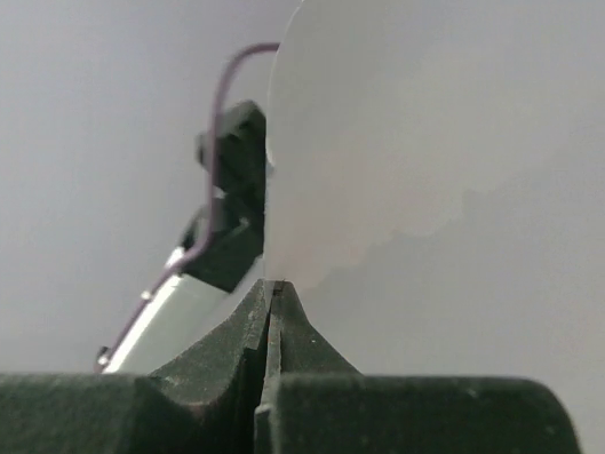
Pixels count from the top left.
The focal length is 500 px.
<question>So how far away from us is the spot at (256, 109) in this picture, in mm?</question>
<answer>About 410 mm.</answer>
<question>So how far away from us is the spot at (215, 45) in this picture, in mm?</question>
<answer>About 756 mm.</answer>
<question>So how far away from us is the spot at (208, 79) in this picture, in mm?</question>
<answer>About 767 mm.</answer>
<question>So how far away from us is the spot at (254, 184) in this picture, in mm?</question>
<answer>About 435 mm.</answer>
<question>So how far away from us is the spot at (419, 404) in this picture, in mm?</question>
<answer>About 33 mm.</answer>
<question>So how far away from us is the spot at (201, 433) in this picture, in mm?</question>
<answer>About 48 mm.</answer>
